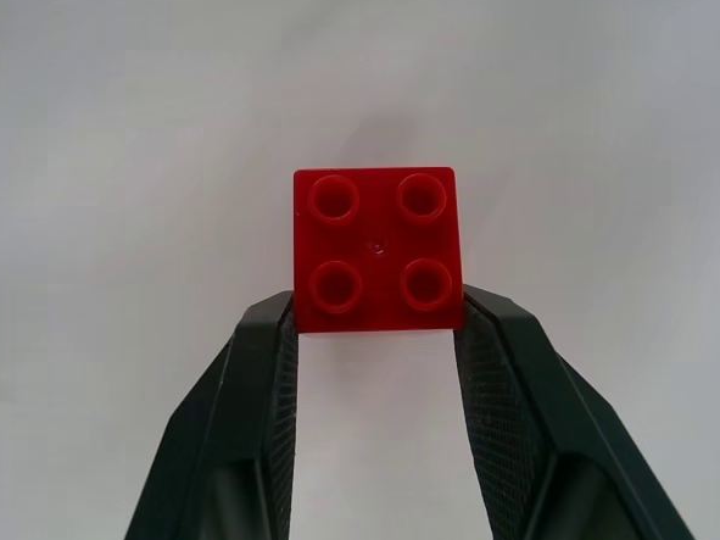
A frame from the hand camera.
please estimate depth for pixel [600, 397]
No need to be exact.
=> It's 65 mm away.
Along the viewing direction, how far away is pixel [437, 228]? No need to be exact.
=> Roughly 90 mm.
How far does the camera sit from pixel [223, 423]? No need to be exact.
=> I'd estimate 62 mm.
How far away from the viewer does pixel [409, 229] sit? No need to be exact.
=> 89 mm from the camera.
is pixel [384, 200] closer than 40 mm to the camera
=> no
